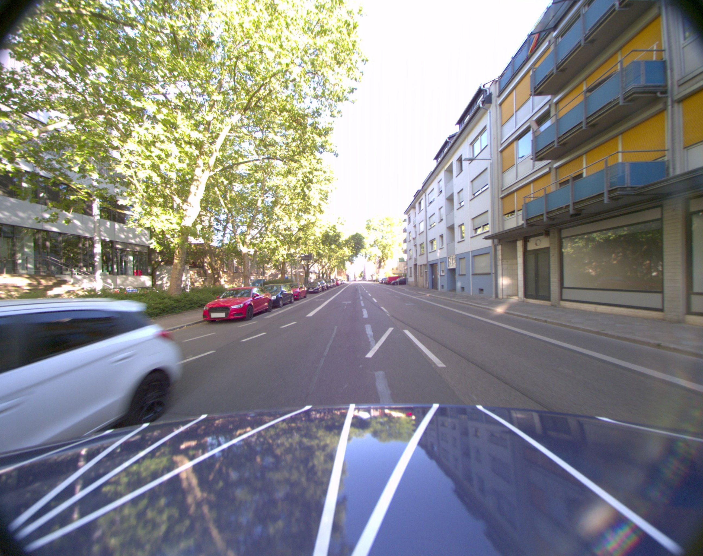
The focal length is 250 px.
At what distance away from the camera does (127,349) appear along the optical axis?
2675 millimetres

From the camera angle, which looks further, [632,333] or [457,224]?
[457,224]

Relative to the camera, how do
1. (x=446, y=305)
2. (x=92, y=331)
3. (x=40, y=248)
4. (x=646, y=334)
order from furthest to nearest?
(x=40, y=248)
(x=446, y=305)
(x=646, y=334)
(x=92, y=331)

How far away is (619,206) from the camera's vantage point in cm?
706

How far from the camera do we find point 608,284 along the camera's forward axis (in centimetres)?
1052

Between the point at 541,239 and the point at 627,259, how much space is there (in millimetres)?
3172

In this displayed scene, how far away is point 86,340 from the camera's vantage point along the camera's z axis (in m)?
2.32

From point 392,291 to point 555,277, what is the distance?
19164mm

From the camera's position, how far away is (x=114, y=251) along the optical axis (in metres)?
22.1

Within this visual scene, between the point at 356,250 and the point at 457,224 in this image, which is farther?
the point at 356,250

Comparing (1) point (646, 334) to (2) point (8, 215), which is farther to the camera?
(2) point (8, 215)

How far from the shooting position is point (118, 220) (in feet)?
74.4

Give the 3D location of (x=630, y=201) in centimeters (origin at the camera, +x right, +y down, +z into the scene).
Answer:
(766, -219, 682)

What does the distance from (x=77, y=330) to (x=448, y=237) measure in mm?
24942

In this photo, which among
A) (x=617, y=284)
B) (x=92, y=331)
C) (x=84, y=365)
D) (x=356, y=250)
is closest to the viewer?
(x=84, y=365)

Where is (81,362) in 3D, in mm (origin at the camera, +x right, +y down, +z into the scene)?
(-2962, 889, 2693)

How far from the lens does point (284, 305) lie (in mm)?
15492

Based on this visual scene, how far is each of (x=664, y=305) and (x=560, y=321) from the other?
93.8 inches

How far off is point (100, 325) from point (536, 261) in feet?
49.1

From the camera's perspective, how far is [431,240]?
28667 mm

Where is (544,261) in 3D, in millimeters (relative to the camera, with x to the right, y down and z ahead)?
(8912, -915, 11496)

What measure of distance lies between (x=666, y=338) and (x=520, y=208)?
8930mm

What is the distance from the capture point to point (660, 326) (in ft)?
23.4
